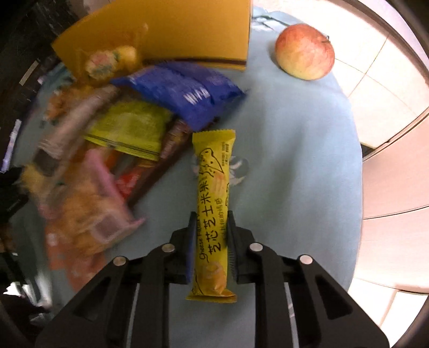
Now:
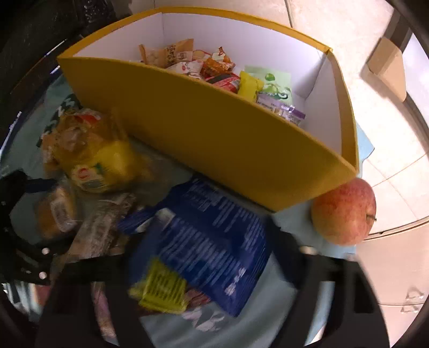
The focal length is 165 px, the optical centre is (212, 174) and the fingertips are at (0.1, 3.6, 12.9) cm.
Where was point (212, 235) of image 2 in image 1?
[181, 71]
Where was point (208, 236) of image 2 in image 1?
[178, 71]
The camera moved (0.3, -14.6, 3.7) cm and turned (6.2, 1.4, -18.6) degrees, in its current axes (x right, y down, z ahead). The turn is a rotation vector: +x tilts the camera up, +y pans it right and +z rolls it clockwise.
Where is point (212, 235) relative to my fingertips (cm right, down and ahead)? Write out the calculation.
Match in image 1: (181, 71)
Lens distortion: too large to triangulate
Depth ≈ 11.9 cm
Right of the camera ≈ 0.0 cm
Down from the camera ≈ 4.6 cm
Offset = (right, down, depth) - fingertips = (0.0, 4.6, 11.9) - (0.1, 3.6, 12.9) = (-0.1, 1.0, -1.0) cm
If I closed now, would that point be between the fingertips? yes
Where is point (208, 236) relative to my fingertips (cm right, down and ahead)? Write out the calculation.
Match in image 1: (178, 71)
Lens distortion: too large to triangulate
Depth ≈ 11.7 cm
Right of the camera ≈ -0.3 cm
Down from the camera ≈ 4.6 cm
Offset = (right, down, depth) - fingertips = (-0.3, 4.6, 11.7) - (0.1, 3.6, 12.9) = (-0.4, 1.0, -1.2) cm
If I closed now, would that point be between the fingertips? yes
